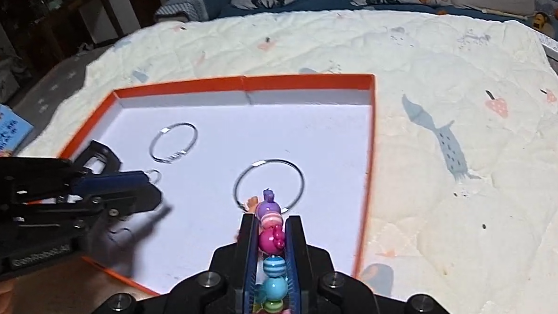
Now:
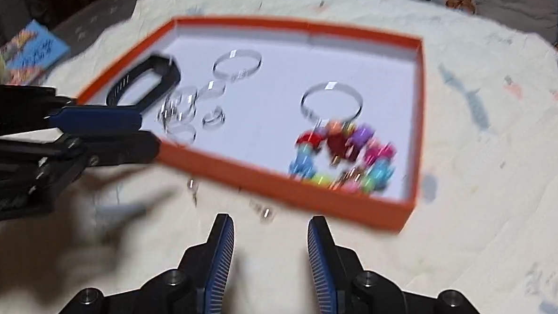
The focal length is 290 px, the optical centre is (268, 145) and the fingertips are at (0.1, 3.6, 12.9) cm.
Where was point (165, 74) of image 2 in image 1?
[106, 163]
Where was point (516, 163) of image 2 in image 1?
[505, 213]
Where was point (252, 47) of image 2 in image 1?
[188, 117]
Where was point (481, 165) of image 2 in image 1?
[457, 231]
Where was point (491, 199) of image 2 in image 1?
[468, 275]
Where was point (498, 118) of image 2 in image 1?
[480, 154]
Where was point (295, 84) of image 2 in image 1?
[231, 160]
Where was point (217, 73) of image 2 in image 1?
[154, 156]
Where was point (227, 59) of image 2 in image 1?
[163, 136]
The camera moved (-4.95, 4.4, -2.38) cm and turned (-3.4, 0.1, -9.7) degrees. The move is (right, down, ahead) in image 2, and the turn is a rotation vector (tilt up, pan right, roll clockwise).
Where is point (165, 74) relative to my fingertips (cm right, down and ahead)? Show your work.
In image 1: (106, 163)
Lens distortion: too large to triangulate
Estimated depth ~ 24.3 cm
Right of the camera ~ -9.2 cm
Down from the camera ~ -6.3 cm
Offset = (right, down, depth) - fingertips = (-9.2, -6.3, 24.3) - (0.1, 3.6, 12.9) = (-9.3, -9.9, 11.4) cm
Would the fingertips close on that exact spot? no
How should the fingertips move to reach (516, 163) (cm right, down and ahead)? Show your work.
In image 1: (505, 213)
Lens distortion: too large to triangulate
Estimated depth ~ 15.6 cm
Right of the camera ~ 18.4 cm
Down from the camera ~ 1.3 cm
Offset = (right, down, depth) - fingertips = (18.4, 1.3, 15.6) - (0.1, 3.6, 12.9) = (18.3, -2.3, 2.7) cm
Would the fingertips close on that exact spot? no
